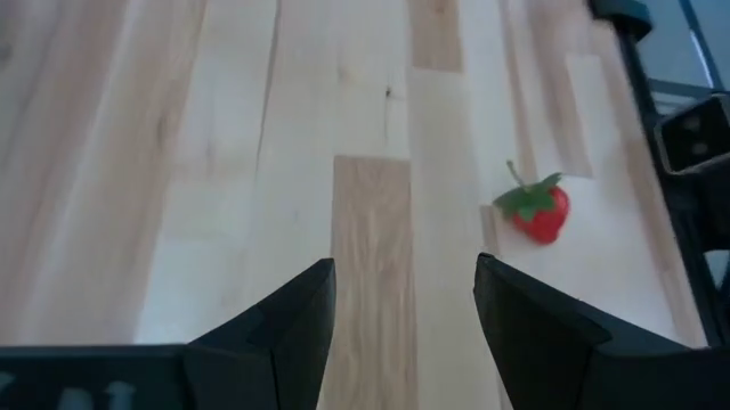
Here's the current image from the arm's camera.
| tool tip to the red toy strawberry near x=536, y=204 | 12.8 cm |
